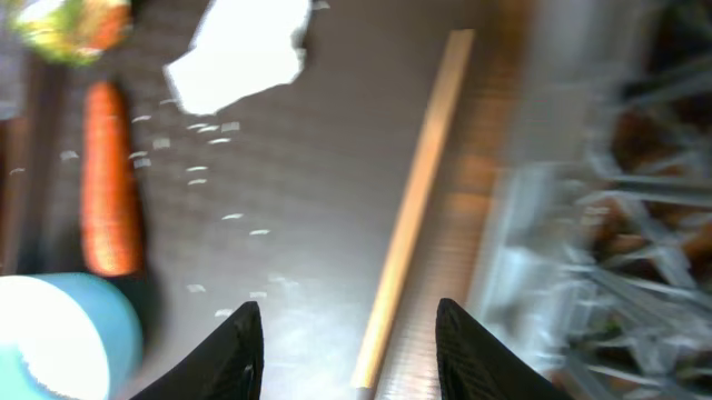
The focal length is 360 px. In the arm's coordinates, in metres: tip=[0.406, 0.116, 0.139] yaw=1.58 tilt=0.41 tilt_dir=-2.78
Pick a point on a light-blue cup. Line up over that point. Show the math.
Light-blue cup: at (46, 300)
Spot straight below the gripper: (386, 240)
Offset right in the image ≈ -0.226 m
Offset up in the image ≈ -0.042 m
Image right, in the arm's axes = (cos(yaw), sin(yaw)) = (cos(1.58), sin(1.58)) = (-0.009, 1.000)
Image up, in the arm's axes = (-sin(yaw), cos(yaw)) = (-1.000, -0.009)
Move = offset right × image right + offset up × image up = -0.226 × (-0.009, 1.000) + (-0.042) × (-1.000, -0.009) = (0.044, -0.226) m
New position = tip + move = (0.406, 0.116) + (0.044, -0.226) = (0.450, -0.110) m
Length of the move = √(0.044² + (-0.226)²) = 0.230 m
Lined up to begin with (within 0.02 m)? 0.230 ≥ 0.02, so no
